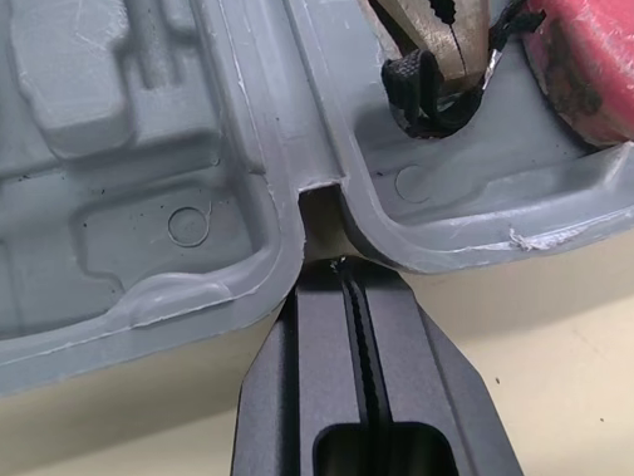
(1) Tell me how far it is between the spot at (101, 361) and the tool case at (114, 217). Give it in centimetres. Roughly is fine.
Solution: 3cm
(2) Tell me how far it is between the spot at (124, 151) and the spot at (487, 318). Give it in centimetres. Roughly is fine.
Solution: 8cm
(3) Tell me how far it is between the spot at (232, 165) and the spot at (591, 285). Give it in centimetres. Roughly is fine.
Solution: 8cm
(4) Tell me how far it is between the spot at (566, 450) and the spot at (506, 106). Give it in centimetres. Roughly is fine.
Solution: 7cm
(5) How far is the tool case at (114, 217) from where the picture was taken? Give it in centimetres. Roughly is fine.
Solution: 9cm
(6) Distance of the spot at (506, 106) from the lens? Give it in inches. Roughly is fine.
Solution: 4in
